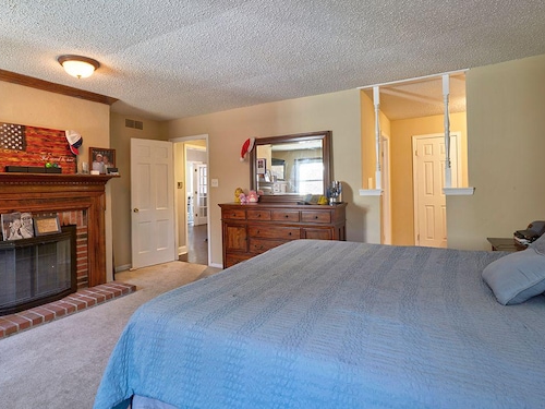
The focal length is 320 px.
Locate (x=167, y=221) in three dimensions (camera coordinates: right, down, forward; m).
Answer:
(-1.74, 0.29, 5.17)

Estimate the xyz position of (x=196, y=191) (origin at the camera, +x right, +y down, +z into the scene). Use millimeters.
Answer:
(-2409, -412, 9986)

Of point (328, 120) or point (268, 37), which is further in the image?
point (328, 120)

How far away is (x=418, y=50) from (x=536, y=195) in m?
1.82

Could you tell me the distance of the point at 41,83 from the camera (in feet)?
10.6

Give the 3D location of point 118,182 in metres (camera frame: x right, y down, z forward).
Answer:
(-2.32, -0.33, 4.67)

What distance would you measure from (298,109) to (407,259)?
9.09 feet

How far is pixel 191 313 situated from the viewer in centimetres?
119

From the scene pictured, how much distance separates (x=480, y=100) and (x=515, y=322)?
9.89ft

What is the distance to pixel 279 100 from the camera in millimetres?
4388

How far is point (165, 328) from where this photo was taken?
1153 mm

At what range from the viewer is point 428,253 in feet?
7.45

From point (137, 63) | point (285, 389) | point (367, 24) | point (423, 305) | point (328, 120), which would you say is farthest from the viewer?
point (328, 120)

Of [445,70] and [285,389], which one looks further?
[445,70]

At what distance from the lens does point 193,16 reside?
216cm

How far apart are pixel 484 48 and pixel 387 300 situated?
9.03 ft

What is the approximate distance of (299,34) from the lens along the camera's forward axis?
2508mm

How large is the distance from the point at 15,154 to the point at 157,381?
3093 mm

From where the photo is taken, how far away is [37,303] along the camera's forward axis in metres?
3.01

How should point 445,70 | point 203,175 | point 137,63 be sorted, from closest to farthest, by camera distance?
1. point 137,63
2. point 445,70
3. point 203,175

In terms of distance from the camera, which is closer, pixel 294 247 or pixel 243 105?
pixel 294 247

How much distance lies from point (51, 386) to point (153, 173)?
11.5 feet

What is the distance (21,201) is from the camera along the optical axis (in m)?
3.01
